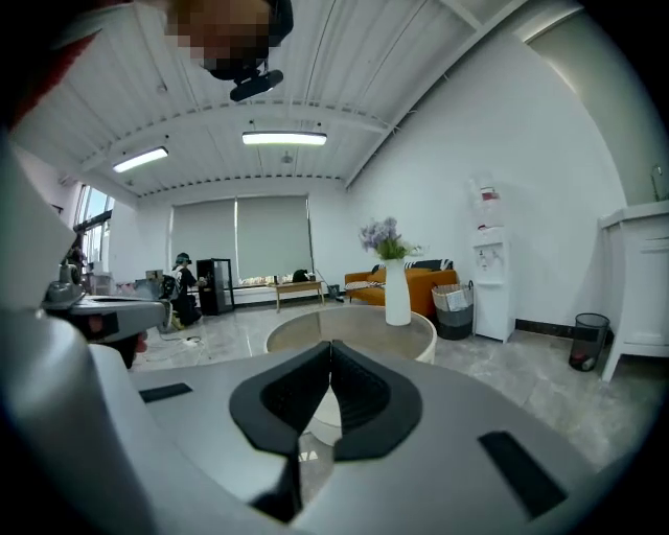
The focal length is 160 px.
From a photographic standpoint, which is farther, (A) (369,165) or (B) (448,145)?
(A) (369,165)

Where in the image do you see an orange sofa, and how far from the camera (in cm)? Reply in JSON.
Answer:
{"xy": [424, 281], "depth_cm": 135.1}

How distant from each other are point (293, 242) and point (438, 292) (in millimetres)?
3096

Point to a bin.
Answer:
(587, 340)

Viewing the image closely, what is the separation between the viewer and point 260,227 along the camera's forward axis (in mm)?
3392

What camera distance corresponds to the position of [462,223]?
135.9 cm

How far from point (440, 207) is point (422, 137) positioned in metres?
0.991

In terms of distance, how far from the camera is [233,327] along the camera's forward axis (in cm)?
188.3

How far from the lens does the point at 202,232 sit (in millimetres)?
3007

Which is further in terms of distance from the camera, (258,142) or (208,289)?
(208,289)

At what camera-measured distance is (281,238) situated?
352.6 centimetres

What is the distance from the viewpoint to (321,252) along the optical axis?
3.630 meters

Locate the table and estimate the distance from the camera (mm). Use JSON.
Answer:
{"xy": [418, 332], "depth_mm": 442}

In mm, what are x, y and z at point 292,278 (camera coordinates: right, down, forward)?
(-982, 314, 3571)

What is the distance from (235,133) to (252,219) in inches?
74.01

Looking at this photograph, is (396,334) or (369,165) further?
(369,165)

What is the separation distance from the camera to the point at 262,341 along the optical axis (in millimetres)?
1481

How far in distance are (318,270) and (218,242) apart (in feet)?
7.850

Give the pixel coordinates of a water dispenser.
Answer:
[489,281]

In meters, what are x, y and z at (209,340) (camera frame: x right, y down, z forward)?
(-1.422, 0.856, 1.423)

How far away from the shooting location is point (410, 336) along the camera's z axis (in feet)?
1.403
